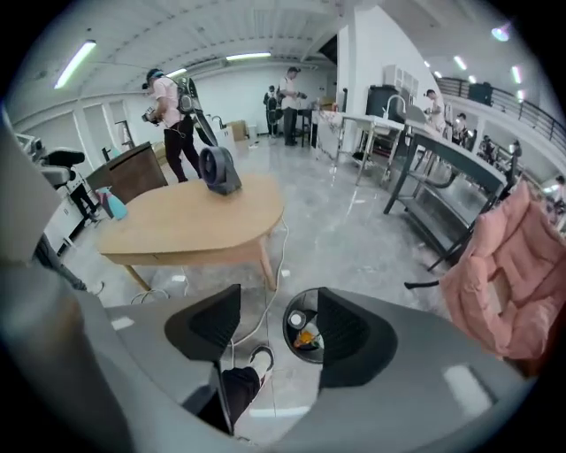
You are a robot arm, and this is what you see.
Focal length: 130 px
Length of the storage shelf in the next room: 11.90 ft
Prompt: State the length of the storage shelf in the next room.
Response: 11.90 ft

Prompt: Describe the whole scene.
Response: A wide fisheye view shows a bright indoor workspace with a shiny gray floor and several people standing around. A light wooden table with a dark round-headed device and a spray bottle is on the left, and a pink cushioned chair is on the right. Two dark gripper fingers are in the foreground, with an open round container holding some items between them.

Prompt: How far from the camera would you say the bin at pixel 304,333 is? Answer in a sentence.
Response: In this image, the depth of the bin at pixel 304,333 is roughly 455 millimetres.

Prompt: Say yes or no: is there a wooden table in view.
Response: Yes, there is a light wooden table.

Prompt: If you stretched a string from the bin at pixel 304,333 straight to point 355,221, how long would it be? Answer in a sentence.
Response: The bin at pixel 304,333 and point 355,221 sit about 911 millimetres from each other.

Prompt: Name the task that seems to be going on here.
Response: Possibly tidying up or putting away trash

